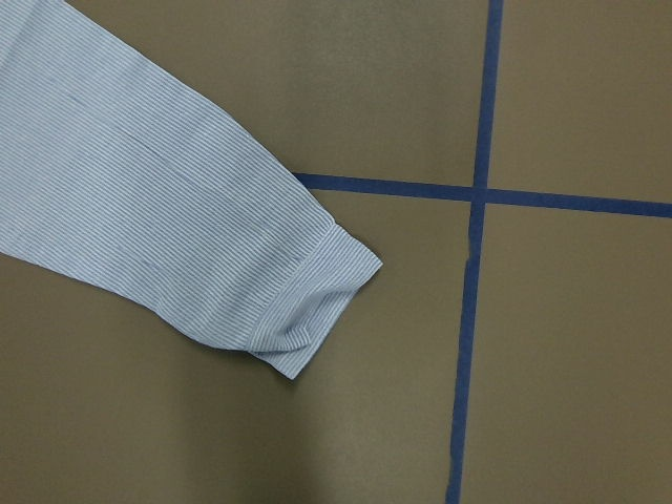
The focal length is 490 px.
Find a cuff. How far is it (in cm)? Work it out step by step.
Location: (292, 328)
Edges: (267, 362), (357, 242)
Apparent span = √((357 - 267)² + (362 - 242)²) = 150 px
True span ≈ 10.3 cm
Depth = focal length · true span / apparent span = 490 · 10.3 / 150 = 33.6 cm
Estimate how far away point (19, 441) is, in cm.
33.8
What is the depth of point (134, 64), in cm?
33.4
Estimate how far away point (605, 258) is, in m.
0.336
